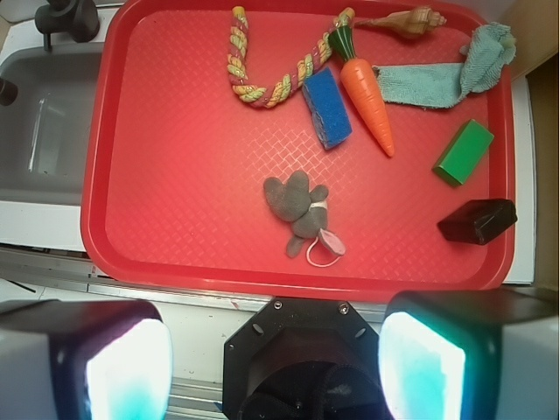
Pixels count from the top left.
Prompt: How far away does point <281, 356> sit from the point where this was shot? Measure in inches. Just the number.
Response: 8.3

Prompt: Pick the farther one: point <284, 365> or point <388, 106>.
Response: point <388, 106>

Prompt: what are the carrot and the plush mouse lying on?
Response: a red plastic tray

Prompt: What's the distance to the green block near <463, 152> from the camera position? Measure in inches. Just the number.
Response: 10.3

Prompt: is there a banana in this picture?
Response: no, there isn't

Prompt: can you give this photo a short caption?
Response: toys and odds and ends, seen from above

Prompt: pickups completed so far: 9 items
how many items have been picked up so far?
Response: 9 items have been picked up so far.

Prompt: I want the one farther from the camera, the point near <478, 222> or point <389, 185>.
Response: point <389, 185>

